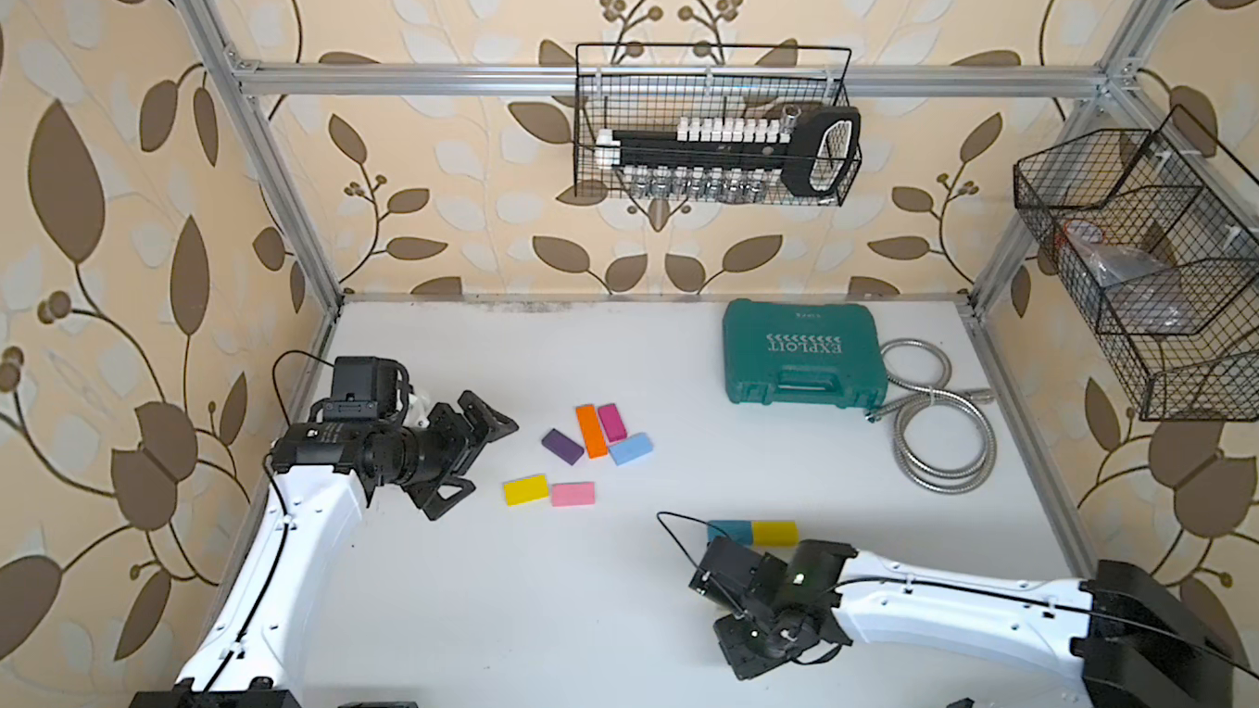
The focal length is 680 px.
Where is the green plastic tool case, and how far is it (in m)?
(774, 351), 1.086 m
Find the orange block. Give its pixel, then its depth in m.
(587, 414), 1.066 m
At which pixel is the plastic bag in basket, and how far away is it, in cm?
(1144, 286), 70.6 cm
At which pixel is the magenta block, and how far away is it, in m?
(615, 429), 1.048 m
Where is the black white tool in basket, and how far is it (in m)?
(703, 159), 0.860 m
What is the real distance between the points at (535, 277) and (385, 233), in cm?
26.6
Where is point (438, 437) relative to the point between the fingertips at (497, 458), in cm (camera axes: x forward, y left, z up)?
-9.1, 4.5, 3.4
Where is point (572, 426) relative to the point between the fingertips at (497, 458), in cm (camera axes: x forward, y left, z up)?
24.8, -7.3, 1.5
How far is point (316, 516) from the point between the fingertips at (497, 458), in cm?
31.1
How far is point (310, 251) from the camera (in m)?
1.18
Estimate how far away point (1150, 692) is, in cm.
42.5
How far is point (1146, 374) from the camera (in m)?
0.64
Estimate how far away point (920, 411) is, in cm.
105.0
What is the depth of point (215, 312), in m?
0.92
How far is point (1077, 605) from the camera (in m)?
0.46
